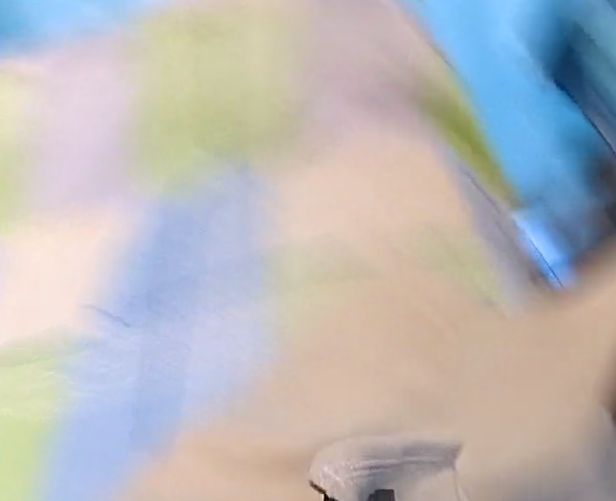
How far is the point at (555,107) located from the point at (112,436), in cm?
77.6 cm.
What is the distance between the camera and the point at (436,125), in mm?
592 mm.
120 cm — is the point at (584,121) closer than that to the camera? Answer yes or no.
Yes.
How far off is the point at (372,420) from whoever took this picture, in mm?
309 mm.
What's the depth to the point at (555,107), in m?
0.887 m.
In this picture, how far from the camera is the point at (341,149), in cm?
57.7 cm.
